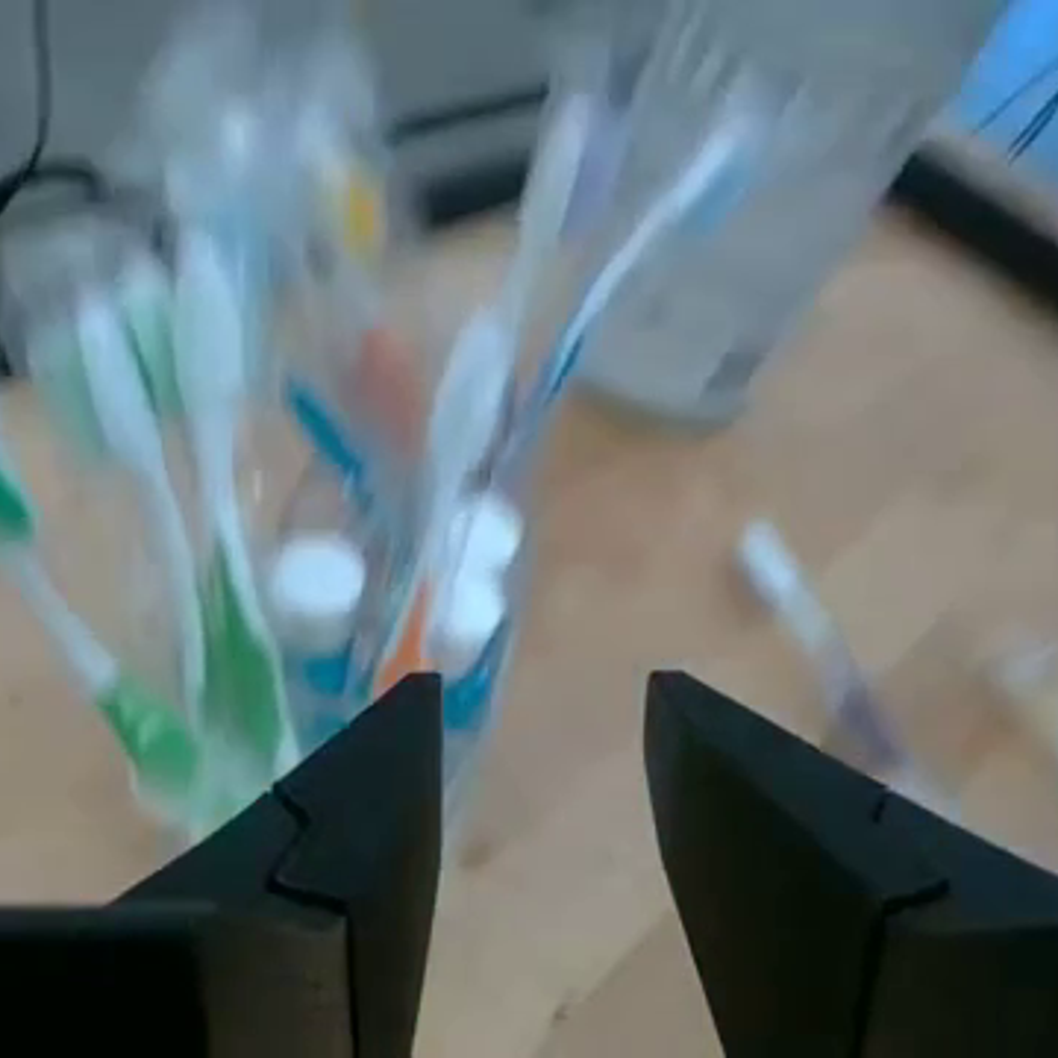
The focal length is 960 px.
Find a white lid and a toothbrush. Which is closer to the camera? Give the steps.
White lid: at (315, 583), depth ≈ 22.5 cm
Toothbrush: at (245, 689), depth ≈ 19.8 cm
Comparison: 19.8 < 22.5
Answer: toothbrush
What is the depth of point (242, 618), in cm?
19.4
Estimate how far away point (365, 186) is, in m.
0.193
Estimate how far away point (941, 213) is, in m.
0.613
